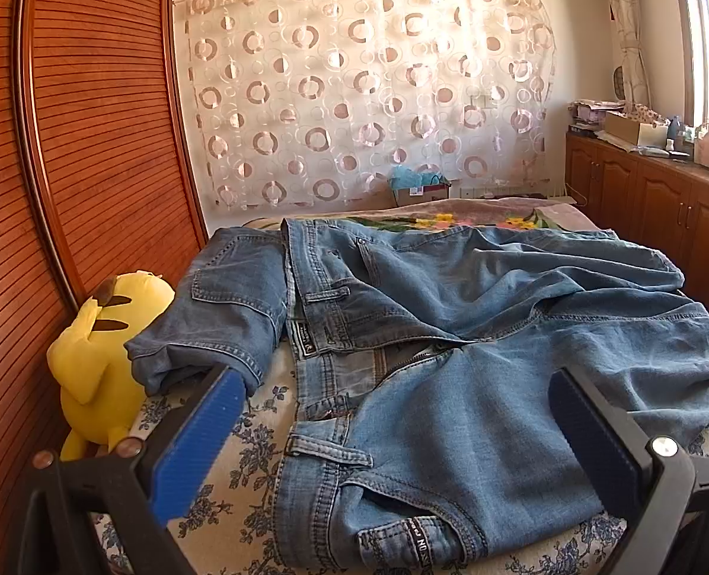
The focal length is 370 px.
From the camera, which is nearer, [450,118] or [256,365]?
[256,365]

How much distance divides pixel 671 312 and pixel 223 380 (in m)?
0.453

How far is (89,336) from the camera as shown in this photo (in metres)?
0.586

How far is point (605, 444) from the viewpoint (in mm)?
66

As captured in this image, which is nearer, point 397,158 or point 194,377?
point 194,377

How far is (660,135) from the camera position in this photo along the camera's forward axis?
4.039 ft

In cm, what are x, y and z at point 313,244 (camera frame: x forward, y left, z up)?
(48.6, 5.5, 5.7)

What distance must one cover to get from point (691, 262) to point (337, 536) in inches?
65.81

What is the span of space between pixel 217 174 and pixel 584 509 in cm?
237.9

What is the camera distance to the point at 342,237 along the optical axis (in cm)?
50.9

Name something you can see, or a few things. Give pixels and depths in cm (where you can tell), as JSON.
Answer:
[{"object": "blue floral sheet", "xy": [235, 469], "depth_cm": 26.9}, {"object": "yellow plush toy", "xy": [99, 356], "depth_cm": 54.7}, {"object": "wooden wardrobe", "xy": [16, 166]}]

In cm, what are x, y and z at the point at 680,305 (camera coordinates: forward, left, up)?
(31.6, -39.7, -3.1)

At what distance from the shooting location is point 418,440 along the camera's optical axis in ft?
0.803

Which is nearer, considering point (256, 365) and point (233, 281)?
point (256, 365)

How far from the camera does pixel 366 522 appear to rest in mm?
186

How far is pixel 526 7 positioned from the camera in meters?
1.524

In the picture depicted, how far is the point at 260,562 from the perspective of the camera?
0.638 ft

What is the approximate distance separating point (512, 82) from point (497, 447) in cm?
219.5
